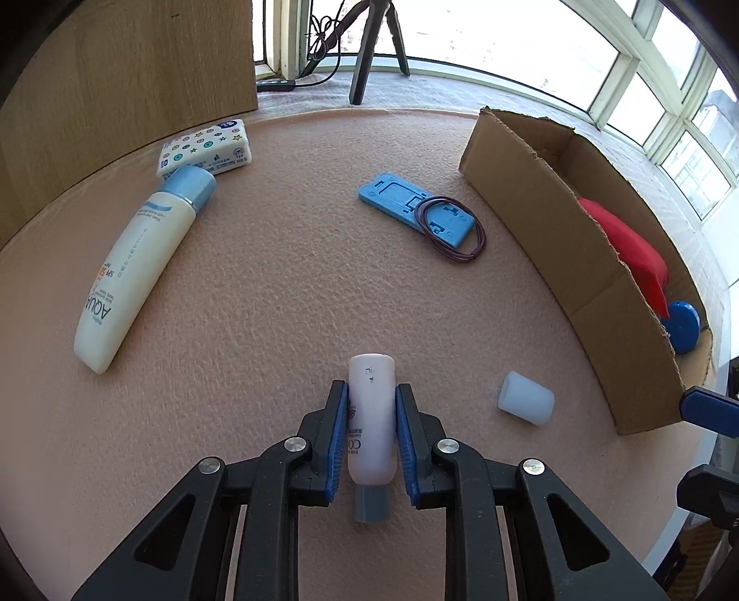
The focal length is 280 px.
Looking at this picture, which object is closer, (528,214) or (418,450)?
(418,450)

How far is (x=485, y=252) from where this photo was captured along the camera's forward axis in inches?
6.85

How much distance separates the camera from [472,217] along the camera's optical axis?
0.576ft

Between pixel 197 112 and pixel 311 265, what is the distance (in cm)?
25.5

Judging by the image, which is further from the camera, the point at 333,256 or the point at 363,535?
the point at 333,256

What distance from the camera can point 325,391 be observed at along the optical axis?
12.4 cm

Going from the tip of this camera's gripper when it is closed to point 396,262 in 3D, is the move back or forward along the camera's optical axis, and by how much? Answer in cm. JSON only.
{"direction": "forward", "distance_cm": 2.9}

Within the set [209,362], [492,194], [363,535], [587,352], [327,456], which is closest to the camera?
[327,456]

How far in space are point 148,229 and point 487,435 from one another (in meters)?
0.214

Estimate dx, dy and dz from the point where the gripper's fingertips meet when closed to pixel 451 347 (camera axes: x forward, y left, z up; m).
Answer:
(0.011, -0.042, 0.018)

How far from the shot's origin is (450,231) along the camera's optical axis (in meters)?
0.166

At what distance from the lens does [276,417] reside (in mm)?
116

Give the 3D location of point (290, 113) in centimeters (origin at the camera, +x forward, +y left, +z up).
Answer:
(23.5, 8.4, 21.1)

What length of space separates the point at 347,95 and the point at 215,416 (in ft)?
1.169

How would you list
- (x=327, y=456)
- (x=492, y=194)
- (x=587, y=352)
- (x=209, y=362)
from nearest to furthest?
(x=327, y=456)
(x=209, y=362)
(x=587, y=352)
(x=492, y=194)

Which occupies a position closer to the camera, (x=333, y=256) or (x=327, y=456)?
(x=327, y=456)

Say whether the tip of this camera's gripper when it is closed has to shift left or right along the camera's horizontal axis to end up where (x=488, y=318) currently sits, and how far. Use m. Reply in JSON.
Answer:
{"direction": "right", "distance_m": 0.067}

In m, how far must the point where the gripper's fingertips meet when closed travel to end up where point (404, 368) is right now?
0.019

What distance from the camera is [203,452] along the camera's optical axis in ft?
0.336

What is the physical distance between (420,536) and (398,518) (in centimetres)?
1.5

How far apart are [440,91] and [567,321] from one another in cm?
38.4

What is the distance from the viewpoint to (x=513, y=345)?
146 mm

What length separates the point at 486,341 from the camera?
145mm

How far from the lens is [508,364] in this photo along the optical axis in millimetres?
141

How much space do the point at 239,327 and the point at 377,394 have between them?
0.076 metres

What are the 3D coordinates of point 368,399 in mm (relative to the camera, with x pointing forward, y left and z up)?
(110, 1, -34)

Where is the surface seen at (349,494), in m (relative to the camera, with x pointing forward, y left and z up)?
(0.105, 0.009, -0.078)
